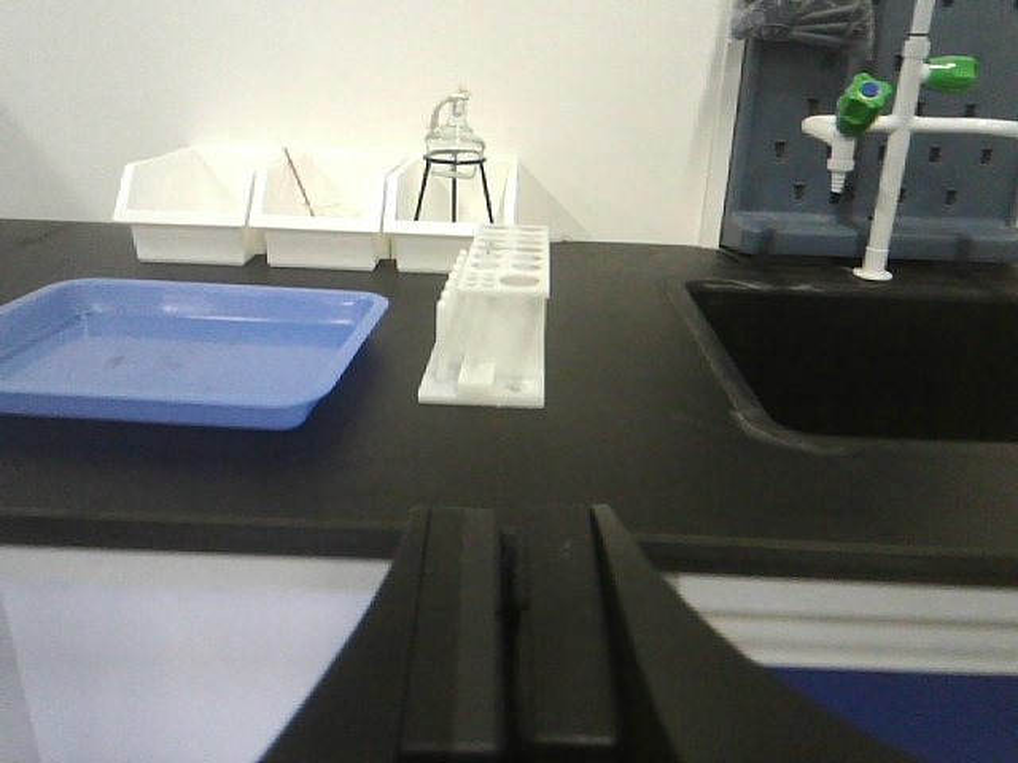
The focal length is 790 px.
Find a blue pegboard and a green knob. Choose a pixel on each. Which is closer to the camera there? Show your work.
Blue pegboard: at (959, 189), depth ~ 109.2 cm
Green knob: at (861, 104), depth ~ 75.2 cm
Depths: 75.2 < 109.2
Closer to the camera: green knob
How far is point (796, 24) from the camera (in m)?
0.969
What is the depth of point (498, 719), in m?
0.076
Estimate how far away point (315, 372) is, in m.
0.663
